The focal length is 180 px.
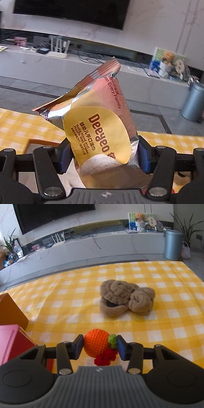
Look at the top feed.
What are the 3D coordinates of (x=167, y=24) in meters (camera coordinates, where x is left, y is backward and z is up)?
(-0.713, -1.715, 0.831)

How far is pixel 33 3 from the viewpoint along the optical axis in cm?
150.0

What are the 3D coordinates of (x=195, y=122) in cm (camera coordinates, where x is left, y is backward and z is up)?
(-101.4, -174.4, -22.5)

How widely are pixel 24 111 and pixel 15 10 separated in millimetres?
1085

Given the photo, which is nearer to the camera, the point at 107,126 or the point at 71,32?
the point at 107,126

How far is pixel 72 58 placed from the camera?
1701 millimetres

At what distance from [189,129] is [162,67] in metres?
0.73

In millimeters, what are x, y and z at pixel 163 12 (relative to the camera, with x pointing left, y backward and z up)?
(-653, -1649, 950)

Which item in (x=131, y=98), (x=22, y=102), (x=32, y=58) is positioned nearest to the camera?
(x=22, y=102)

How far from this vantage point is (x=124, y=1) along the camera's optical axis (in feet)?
4.98

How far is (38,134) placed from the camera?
22.02 inches

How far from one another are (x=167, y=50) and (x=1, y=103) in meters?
1.77

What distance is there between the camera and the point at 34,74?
1.71 metres

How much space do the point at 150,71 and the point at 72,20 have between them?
3.261 feet

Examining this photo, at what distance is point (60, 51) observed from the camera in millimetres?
1783

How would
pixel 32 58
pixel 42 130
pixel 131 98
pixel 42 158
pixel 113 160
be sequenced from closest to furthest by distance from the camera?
pixel 42 158 → pixel 113 160 → pixel 42 130 → pixel 32 58 → pixel 131 98

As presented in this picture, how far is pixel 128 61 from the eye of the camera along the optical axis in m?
1.92

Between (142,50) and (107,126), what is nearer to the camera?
(107,126)

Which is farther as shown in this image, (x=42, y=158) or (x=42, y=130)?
(x=42, y=130)

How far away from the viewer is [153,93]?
183.5 centimetres

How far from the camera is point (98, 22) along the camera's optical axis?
1.62m

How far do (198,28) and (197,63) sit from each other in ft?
1.42

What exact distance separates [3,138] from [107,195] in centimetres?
54.6
